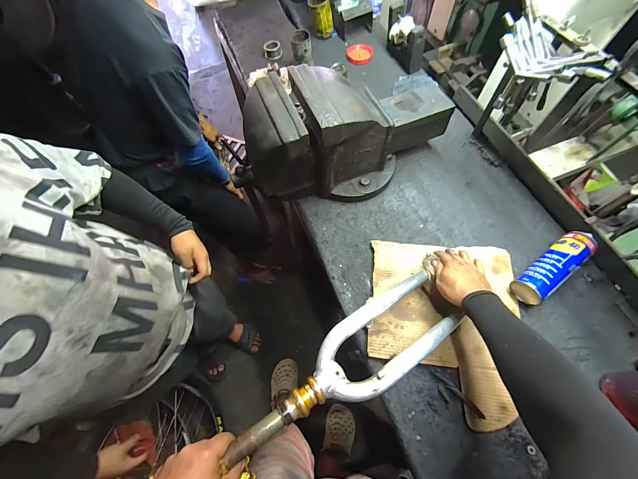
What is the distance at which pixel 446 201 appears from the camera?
30.22 inches

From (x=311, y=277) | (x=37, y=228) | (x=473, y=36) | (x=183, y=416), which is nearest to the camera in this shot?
(x=37, y=228)

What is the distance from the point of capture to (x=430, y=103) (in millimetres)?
701

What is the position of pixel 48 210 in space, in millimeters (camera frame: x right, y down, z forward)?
(-383, -41, 400)

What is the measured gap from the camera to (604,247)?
0.64 metres

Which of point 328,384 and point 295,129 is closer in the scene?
point 328,384

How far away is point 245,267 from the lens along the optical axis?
4.732 ft

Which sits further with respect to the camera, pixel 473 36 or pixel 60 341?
pixel 473 36

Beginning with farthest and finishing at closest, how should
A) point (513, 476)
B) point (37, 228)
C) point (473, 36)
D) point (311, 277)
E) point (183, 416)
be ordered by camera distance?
1. point (473, 36)
2. point (311, 277)
3. point (183, 416)
4. point (513, 476)
5. point (37, 228)

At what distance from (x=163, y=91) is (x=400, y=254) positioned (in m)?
0.67

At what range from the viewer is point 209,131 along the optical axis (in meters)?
1.22

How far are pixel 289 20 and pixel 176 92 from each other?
771 millimetres

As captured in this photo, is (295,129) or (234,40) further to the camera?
(234,40)

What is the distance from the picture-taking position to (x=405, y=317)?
24.68 inches

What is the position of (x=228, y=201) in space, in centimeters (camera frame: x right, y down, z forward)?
(-35.4, -15.1, 110.8)

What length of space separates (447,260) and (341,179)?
32.7 cm

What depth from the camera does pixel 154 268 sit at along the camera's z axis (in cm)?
55.9

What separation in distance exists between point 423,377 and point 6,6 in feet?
6.14

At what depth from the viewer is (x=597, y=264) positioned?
65.7 centimetres

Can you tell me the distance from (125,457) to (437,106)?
1092 millimetres

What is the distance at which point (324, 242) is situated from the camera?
0.72m

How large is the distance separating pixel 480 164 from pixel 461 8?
1940 mm

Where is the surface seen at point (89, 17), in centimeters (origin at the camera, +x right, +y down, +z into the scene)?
(-47.8, -46.2, 58.6)
